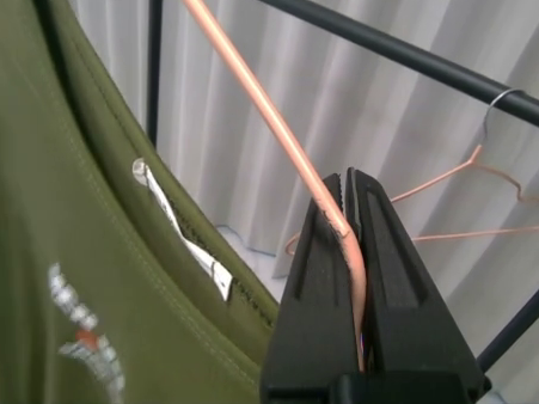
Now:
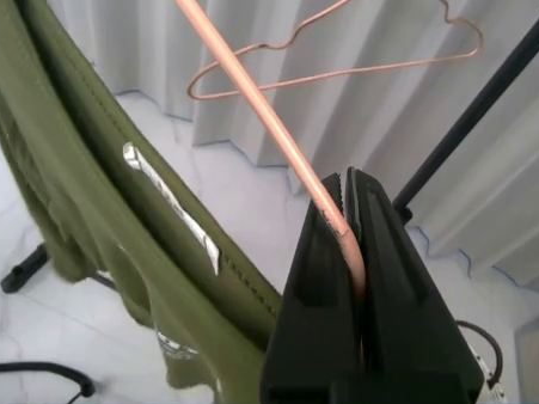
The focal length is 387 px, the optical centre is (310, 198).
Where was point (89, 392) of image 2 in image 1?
out of view
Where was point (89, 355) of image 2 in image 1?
out of view
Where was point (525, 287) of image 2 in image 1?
out of view
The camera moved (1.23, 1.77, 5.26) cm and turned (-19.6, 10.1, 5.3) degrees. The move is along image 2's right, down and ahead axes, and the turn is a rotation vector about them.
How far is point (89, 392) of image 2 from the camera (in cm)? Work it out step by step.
In image 1: out of view, so can't triangulate
Depth ≈ 91.6 cm
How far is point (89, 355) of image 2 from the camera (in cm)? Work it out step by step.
In image 1: out of view, so can't triangulate
Depth ≈ 96.9 cm
